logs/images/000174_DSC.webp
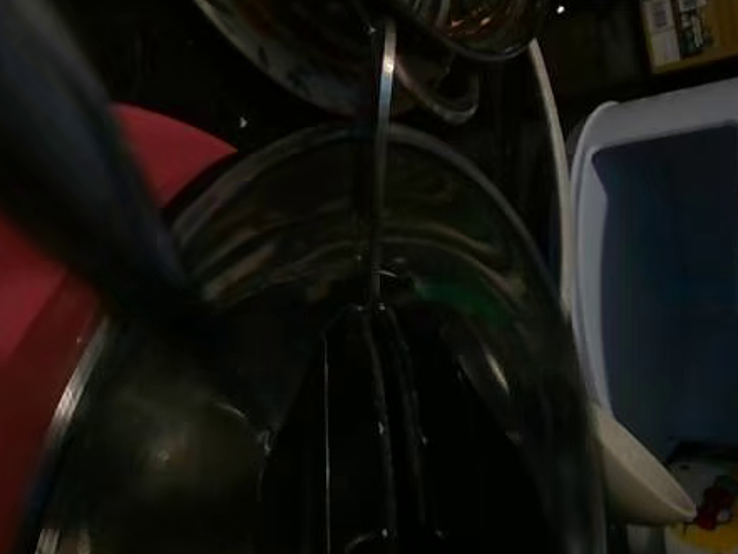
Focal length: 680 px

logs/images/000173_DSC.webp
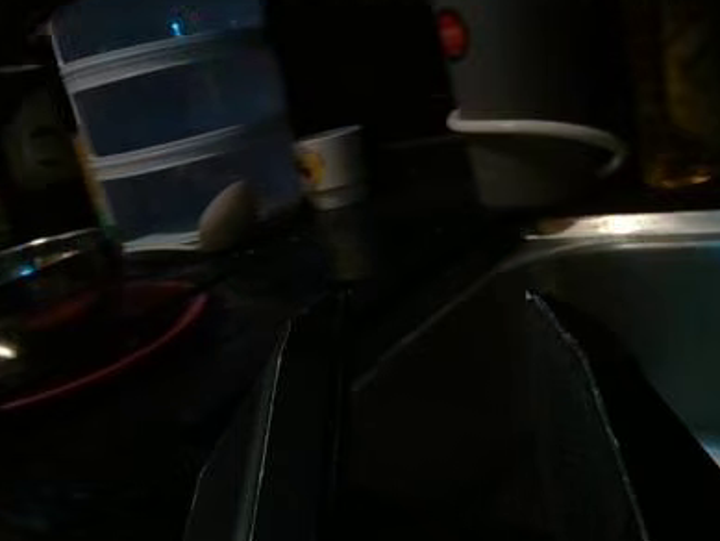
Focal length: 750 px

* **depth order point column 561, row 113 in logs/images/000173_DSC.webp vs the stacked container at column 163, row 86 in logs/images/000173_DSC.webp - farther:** stacked container at column 163, row 86 in logs/images/000173_DSC.webp
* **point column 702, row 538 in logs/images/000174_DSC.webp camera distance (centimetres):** 43.5
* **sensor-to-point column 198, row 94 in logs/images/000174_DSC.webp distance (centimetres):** 18.4
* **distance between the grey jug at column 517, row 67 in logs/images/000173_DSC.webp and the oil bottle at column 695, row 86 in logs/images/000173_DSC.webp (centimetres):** 12.5
